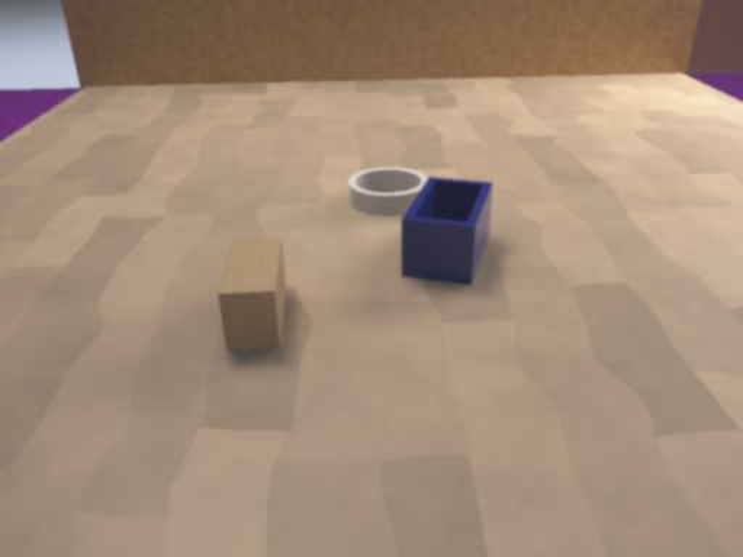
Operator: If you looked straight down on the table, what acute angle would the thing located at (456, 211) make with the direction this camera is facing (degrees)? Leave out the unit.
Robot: 17
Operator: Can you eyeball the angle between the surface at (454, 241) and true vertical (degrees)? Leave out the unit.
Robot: 0
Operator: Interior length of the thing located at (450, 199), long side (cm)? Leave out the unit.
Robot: 9
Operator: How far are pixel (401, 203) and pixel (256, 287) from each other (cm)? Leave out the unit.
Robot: 28
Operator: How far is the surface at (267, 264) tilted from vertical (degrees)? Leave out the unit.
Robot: 90
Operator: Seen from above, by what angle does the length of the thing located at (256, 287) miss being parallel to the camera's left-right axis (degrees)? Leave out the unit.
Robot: 86
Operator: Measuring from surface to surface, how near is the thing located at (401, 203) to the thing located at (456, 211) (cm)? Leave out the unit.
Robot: 4
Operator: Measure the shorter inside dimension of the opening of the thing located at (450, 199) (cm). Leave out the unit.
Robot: 5
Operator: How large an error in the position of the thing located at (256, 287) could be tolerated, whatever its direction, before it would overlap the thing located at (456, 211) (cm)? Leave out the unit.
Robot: 10
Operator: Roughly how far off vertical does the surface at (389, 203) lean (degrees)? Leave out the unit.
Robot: 1
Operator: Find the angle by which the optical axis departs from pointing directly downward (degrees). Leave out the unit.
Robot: 61
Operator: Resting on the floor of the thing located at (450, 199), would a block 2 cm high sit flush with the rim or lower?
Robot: Yep.
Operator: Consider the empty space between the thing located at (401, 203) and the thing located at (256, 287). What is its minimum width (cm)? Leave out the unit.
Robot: 18
